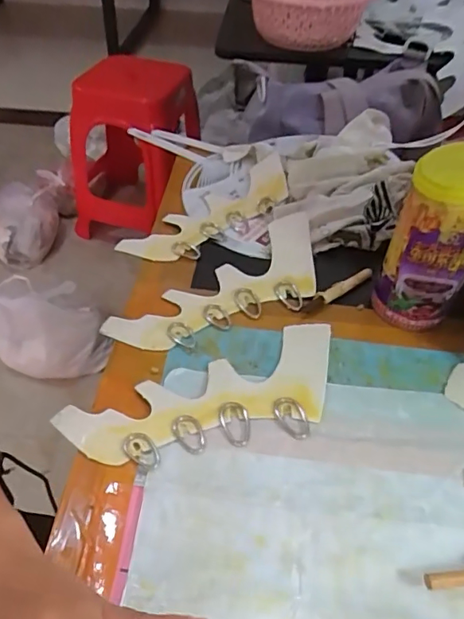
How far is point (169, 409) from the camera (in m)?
0.367
